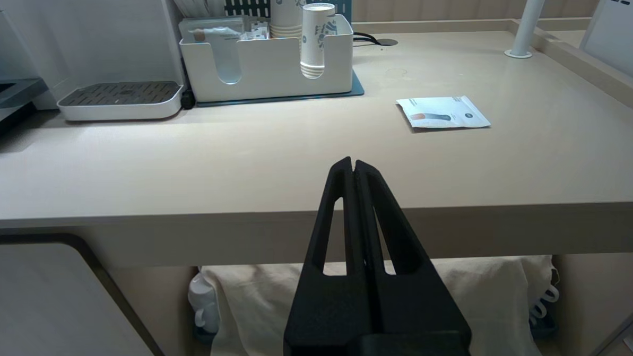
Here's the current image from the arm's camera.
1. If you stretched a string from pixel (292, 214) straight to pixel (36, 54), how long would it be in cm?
49.9 cm
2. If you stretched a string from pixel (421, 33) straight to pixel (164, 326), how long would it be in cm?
89.7 cm
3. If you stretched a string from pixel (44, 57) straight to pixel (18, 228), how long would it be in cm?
30.6 cm
